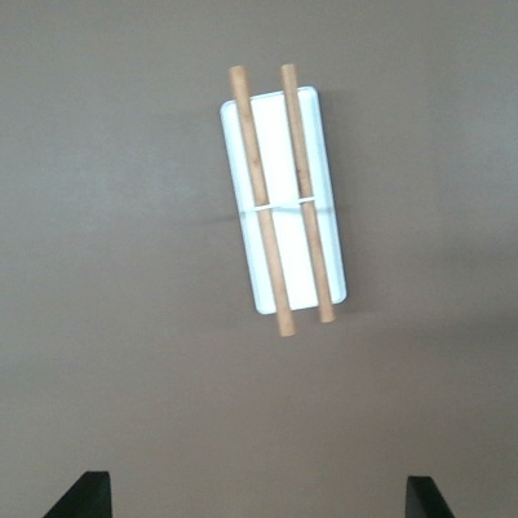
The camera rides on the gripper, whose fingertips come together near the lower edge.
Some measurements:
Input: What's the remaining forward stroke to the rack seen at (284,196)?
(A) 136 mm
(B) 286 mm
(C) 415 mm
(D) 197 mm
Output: C
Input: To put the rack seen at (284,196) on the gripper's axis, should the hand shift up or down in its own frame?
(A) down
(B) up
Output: B
